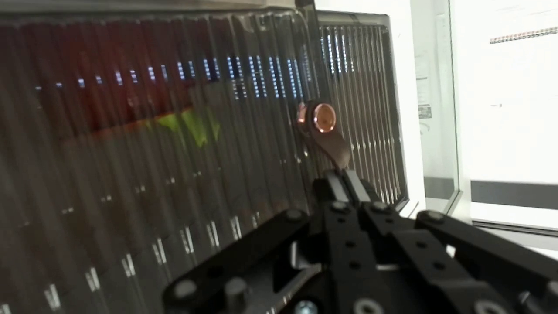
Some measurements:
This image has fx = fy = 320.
Going straight from the surface at (543,167) to the surface at (495,170) covers 0.4 m.
Of the surface at (493,34) and the brown strap located at (333,145), the one with the larger depth is the surface at (493,34).
Looking through the camera, the surface at (268,279) is about 0.1 m away.
The camera is separated from the surface at (495,170) by 3.0 m.
Of the surface at (498,77) and the surface at (450,221), the camera is closer to the surface at (450,221).
